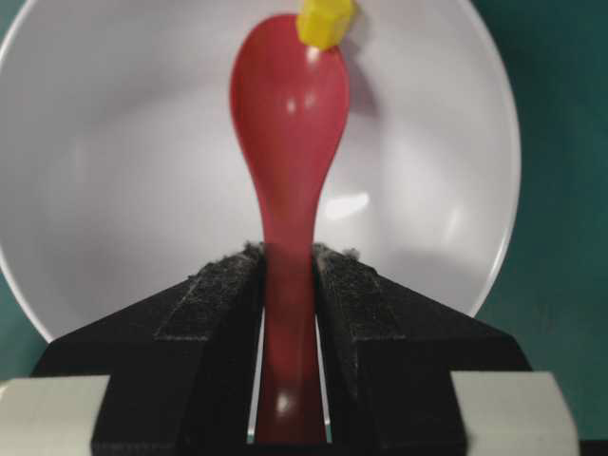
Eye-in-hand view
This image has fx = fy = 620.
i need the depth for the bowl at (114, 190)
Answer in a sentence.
From where the picture was taken, the bowl at (114, 190) is about 22.0 cm away.

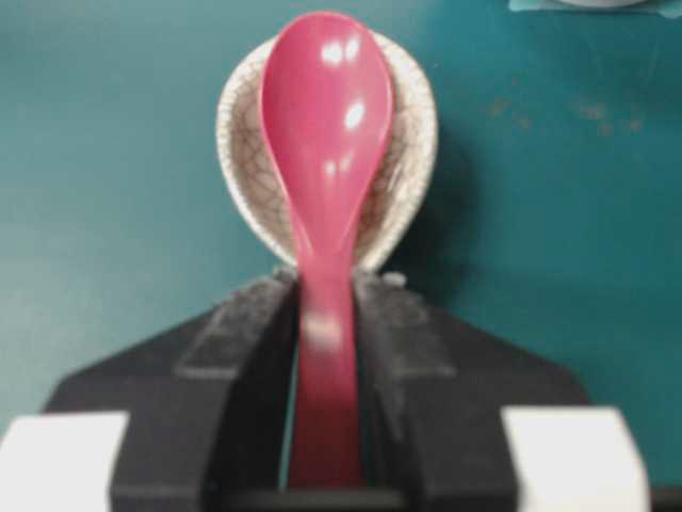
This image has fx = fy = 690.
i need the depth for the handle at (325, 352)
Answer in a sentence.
From where the picture was taken, the handle at (325, 352) is about 15.6 cm away.

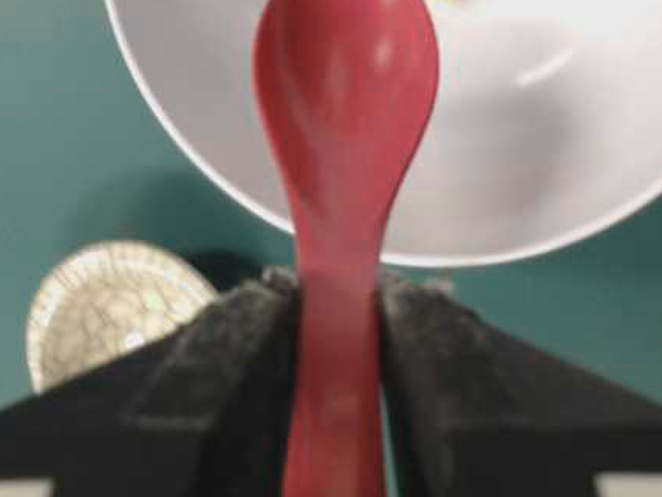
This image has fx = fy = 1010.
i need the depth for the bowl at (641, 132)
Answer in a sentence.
From where the picture was taken, the bowl at (641, 132) is about 23.0 cm away.

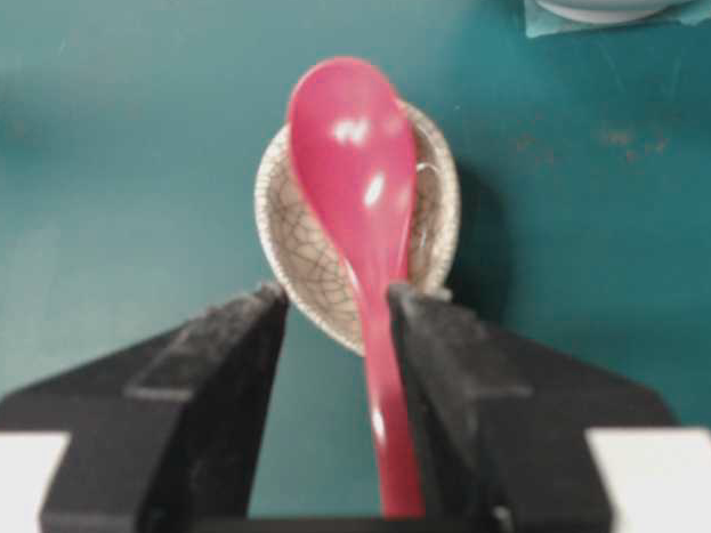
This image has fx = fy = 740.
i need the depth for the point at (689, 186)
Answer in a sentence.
From where the picture was taken, the point at (689, 186) is about 23.5 cm away.

